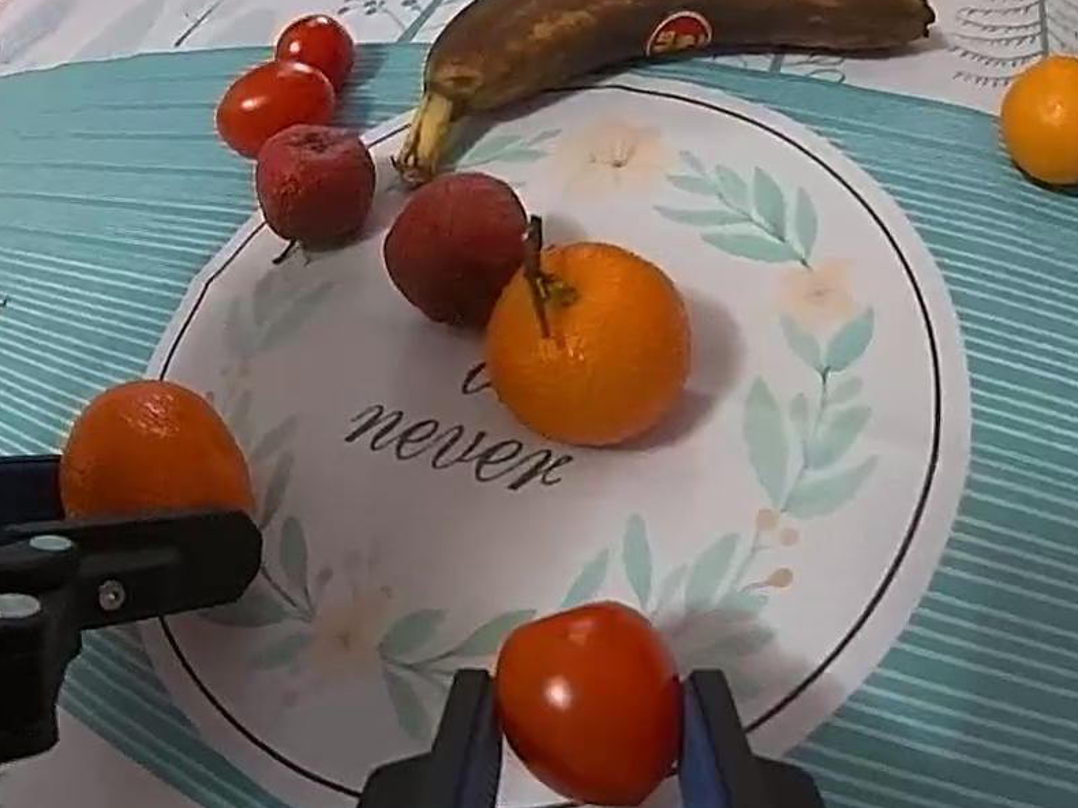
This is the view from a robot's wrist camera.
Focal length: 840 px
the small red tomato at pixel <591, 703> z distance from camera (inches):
4.2
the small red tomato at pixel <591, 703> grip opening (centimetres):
2.5
